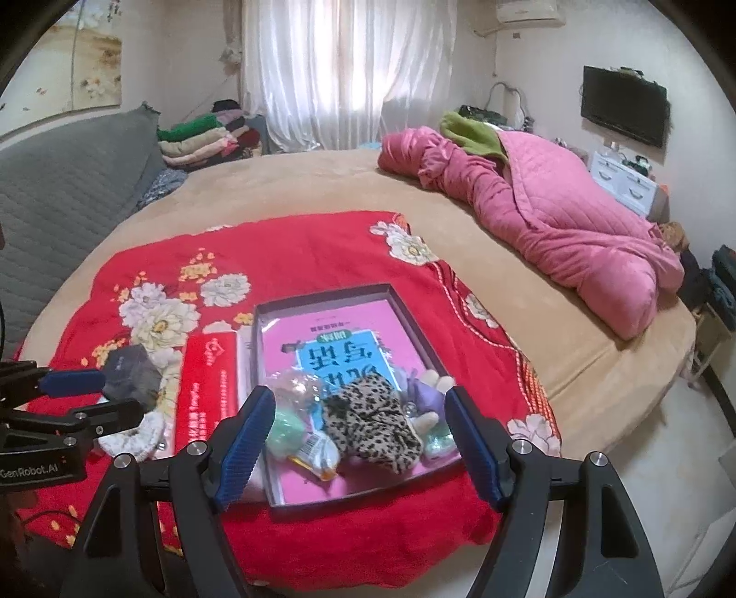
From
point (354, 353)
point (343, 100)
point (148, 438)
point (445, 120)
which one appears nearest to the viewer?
point (148, 438)

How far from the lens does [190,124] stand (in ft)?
4.383

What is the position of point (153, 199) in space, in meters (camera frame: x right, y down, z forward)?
(-1.052, -0.580, 1.056)

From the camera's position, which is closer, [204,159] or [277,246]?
[277,246]

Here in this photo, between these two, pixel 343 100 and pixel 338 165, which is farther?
pixel 343 100

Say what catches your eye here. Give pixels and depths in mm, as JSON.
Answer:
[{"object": "shallow tray", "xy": [416, 334], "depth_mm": 402}, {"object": "red floral blanket", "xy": [299, 258], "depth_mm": 582}, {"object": "bed", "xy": [322, 193], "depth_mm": 923}]

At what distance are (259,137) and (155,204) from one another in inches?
59.85

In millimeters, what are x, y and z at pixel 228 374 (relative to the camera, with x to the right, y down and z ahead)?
(-136, 61, 262)

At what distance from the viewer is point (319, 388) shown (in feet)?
1.032

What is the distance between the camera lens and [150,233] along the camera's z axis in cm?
74.3

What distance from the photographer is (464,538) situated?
0.224m

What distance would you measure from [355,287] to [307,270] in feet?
0.460

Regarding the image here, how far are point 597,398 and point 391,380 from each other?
1.099 feet

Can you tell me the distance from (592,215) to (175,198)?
5.152 feet

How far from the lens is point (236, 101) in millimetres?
1978

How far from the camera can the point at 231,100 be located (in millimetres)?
1921

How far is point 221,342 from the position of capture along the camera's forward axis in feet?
0.958

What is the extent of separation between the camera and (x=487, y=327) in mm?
419
